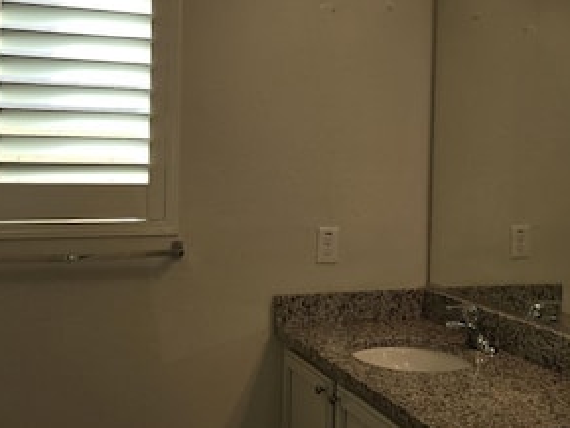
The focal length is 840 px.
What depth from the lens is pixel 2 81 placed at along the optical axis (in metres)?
2.31

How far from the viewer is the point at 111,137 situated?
240cm

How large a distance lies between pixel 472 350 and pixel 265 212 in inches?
29.4

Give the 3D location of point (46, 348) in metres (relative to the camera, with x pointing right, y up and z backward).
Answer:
(-0.65, -0.37, -2.44)

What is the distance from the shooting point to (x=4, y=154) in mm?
2322

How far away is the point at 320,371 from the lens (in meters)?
2.34

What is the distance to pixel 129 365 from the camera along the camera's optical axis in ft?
8.24

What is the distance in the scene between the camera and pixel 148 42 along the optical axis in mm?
2425

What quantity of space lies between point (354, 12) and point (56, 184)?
1050 mm

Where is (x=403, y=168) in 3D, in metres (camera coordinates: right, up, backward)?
(0.39, 0.15, -2.77)

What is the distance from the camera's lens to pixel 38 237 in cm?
238

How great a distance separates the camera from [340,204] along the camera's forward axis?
2697 mm

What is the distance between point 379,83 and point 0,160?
116 centimetres

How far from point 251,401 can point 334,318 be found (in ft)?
1.17

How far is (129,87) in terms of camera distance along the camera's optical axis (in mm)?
2405

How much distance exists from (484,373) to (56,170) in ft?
4.14

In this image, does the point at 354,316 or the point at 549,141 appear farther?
the point at 354,316

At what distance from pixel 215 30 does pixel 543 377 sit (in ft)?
4.42

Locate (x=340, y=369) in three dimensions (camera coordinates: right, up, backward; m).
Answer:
(0.14, -0.39, -2.14)
